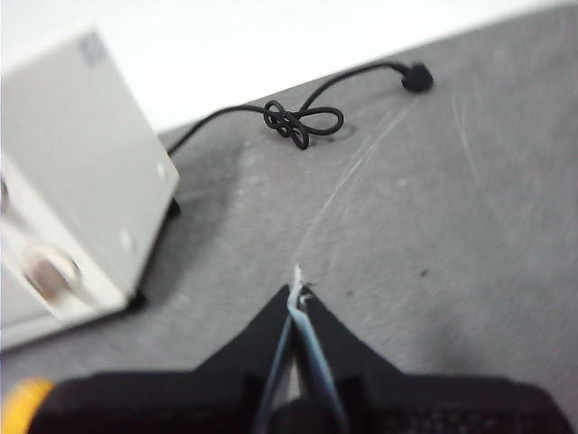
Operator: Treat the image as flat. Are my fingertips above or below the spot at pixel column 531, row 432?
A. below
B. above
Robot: B.
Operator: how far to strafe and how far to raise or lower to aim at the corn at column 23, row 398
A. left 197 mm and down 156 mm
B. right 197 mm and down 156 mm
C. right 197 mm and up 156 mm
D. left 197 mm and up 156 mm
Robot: A.
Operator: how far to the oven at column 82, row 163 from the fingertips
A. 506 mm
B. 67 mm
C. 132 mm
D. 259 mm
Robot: D.
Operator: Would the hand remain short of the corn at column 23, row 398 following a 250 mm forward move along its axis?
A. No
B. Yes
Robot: A.
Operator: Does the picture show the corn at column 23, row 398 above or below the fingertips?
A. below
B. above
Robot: A.
